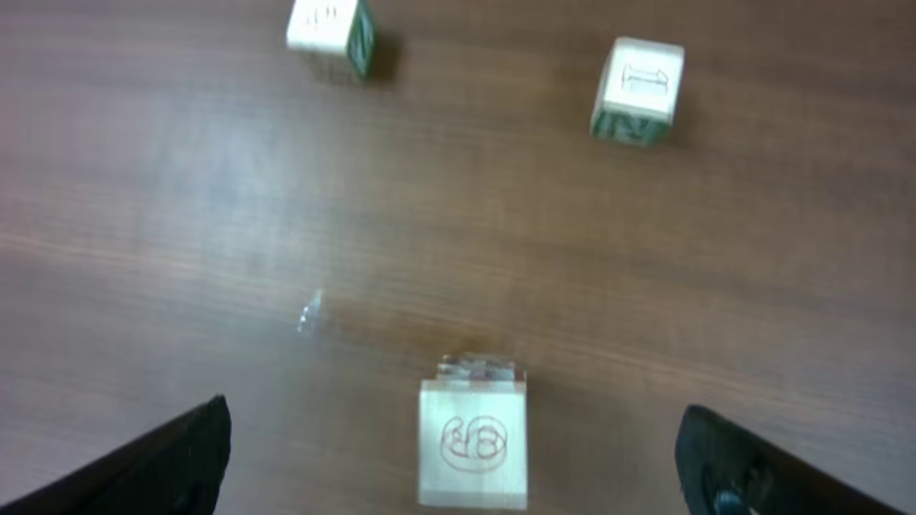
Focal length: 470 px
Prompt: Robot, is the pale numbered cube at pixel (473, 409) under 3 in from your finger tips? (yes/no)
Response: Yes.

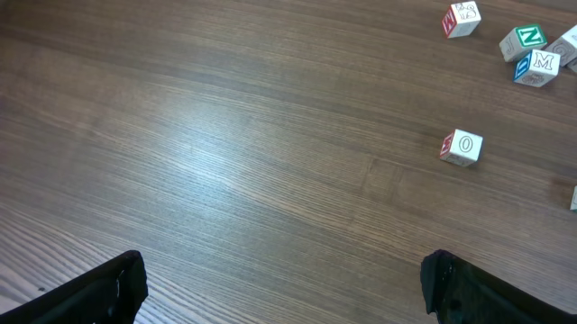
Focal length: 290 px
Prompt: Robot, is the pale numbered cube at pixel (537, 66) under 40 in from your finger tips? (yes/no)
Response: Yes.

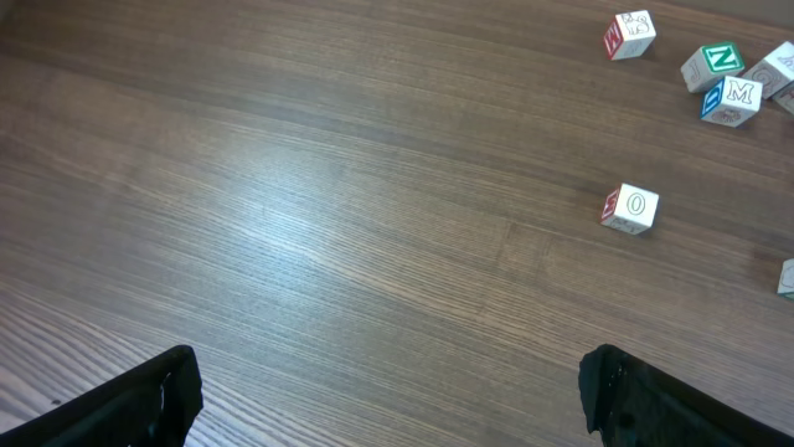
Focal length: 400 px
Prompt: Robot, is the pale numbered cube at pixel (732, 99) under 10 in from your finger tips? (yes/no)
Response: No.

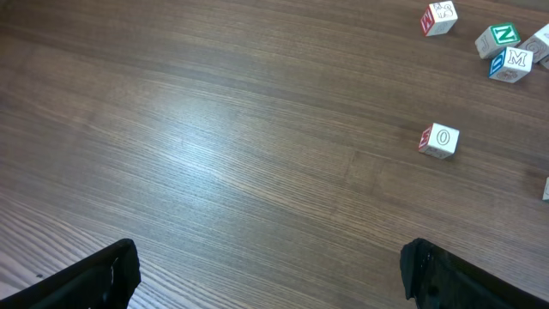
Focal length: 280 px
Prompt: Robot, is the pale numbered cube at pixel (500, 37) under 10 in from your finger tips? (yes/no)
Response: No.

